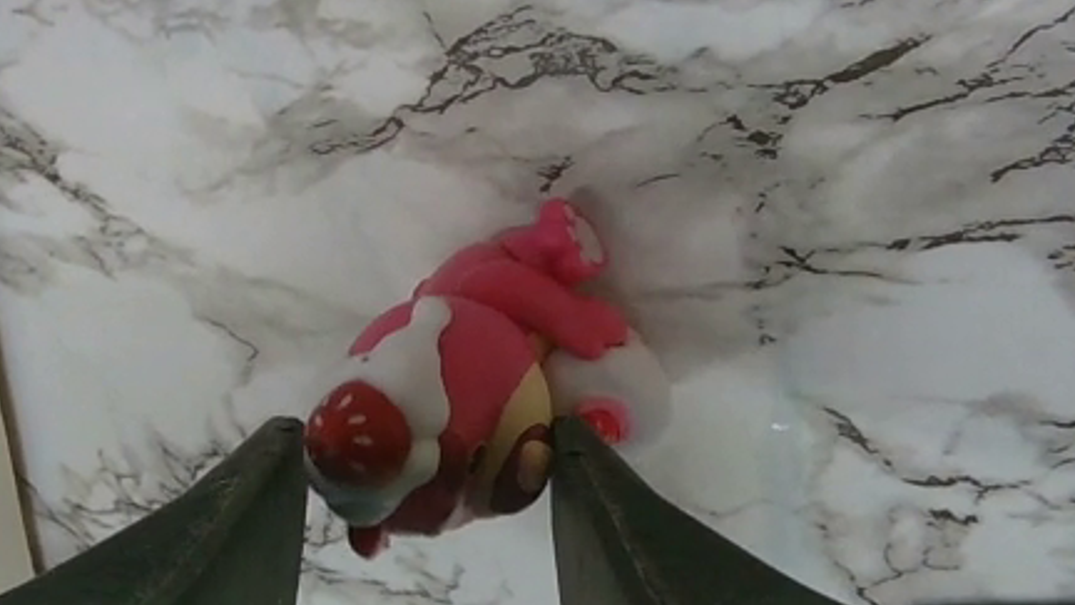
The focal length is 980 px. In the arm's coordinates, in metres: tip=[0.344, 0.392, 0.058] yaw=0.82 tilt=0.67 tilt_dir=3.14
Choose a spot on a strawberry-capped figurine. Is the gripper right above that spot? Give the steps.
Strawberry-capped figurine: pixel (429, 441)
Spot straight below the gripper: (426, 440)
Error right in the image ~ 0.010 m
Error up in the image ~ 0.011 m
Image right, in the arm's axes = (cos(yaw), sin(yaw)) = (cos(0.82), sin(0.82)) = (0.682, 0.731)
Image up, in the arm's axes = (-sin(yaw), cos(yaw)) = (-0.731, 0.682)
Move = error right * image right + error up * image up = 0.010 * (0.682, 0.731) + 0.011 * (-0.731, 0.682) = (-0.001, 0.015) m
Target = tip + move = (0.344, 0.392) + (-0.001, 0.015) = (0.343, 0.407) m
Distance to move = sqrt((-0.001)**2 + 0.015**2) = 0.015 m
Lined up (within 0.02 m)? 0.015 < 0.02, so yes
